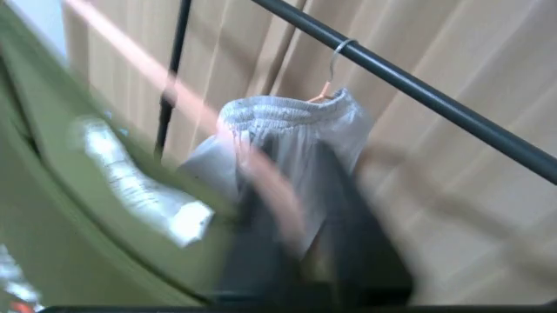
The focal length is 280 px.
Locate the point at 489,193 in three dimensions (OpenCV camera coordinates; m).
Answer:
(0.375, 0.063, 0.487)

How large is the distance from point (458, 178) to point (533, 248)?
0.174m

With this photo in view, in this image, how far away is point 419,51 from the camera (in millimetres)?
458

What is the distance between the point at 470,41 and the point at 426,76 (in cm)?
7.5

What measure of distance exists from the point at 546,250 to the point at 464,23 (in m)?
0.412

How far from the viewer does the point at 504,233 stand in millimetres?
504

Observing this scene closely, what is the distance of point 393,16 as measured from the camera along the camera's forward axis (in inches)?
17.92

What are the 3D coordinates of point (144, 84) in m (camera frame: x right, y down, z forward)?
(-0.475, -0.262, 1.011)

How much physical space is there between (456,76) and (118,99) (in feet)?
3.822

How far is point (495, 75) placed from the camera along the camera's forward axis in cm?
41.6

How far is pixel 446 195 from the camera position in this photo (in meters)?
0.530

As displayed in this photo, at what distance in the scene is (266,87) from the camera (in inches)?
27.86

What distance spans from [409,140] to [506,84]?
163 millimetres

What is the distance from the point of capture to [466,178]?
497 millimetres

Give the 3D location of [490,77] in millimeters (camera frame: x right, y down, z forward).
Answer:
(325, -121, 421)

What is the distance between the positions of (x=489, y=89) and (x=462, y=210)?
0.230m

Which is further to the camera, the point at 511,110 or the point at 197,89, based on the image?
the point at 197,89

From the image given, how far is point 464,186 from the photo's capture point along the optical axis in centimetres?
50.5

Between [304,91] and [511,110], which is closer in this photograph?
[511,110]

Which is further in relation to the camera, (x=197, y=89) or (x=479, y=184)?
(x=197, y=89)

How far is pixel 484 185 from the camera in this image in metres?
0.486
